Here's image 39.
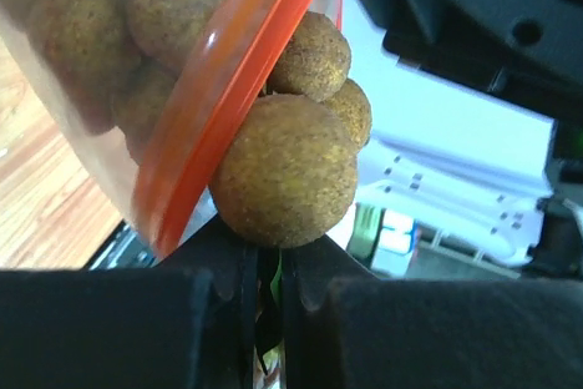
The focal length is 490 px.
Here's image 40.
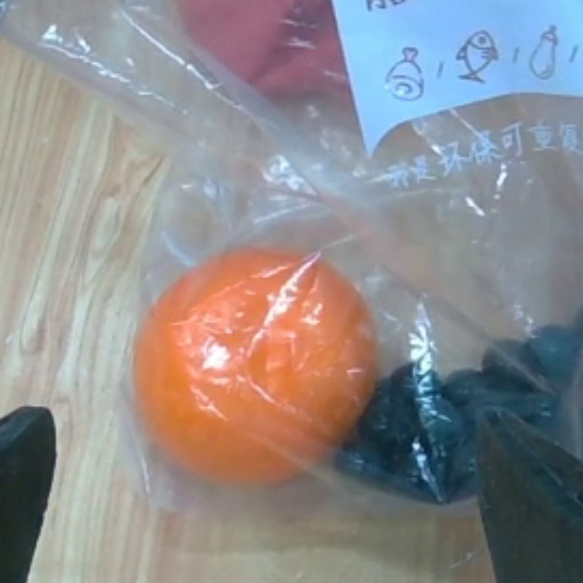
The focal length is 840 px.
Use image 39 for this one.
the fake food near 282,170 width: 24 millimeters
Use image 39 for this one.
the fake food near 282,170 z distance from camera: 83 millimeters
